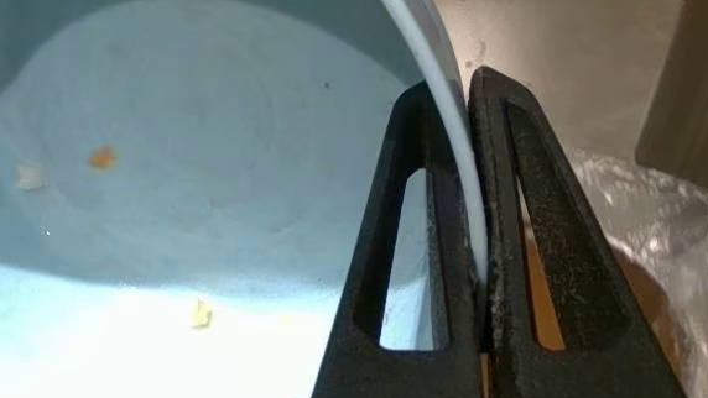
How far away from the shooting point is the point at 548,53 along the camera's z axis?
1.120 m

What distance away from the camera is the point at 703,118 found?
0.824 meters

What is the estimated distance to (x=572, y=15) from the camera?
1.171m

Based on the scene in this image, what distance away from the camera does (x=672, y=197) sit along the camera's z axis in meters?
0.553

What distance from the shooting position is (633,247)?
546 millimetres

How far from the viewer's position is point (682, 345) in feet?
1.668

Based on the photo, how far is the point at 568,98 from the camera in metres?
1.066
